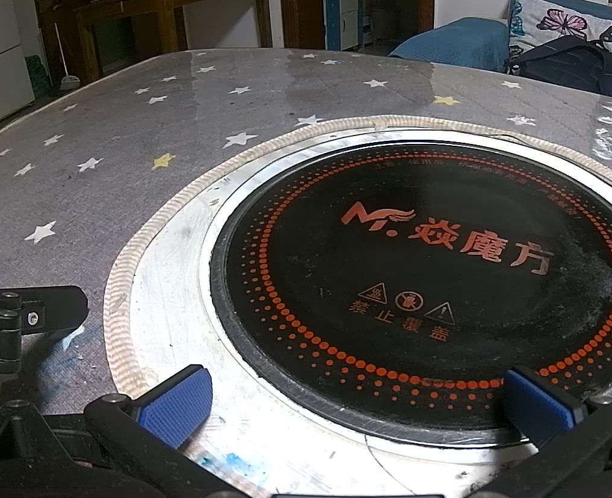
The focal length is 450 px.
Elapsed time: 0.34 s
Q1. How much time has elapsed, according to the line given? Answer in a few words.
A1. 0.34 seconds

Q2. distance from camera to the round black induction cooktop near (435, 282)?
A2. Seen from the camera, the round black induction cooktop near (435, 282) lies at a depth of 7.6 inches.

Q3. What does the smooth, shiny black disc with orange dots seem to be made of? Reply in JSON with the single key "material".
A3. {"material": "glass"}

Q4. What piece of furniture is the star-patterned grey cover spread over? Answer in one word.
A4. Table

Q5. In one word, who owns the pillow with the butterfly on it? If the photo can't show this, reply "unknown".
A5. Unknown

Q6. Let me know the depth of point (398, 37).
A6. Relative to the camera, point (398, 37) sits at a depth of 133.9 inches.

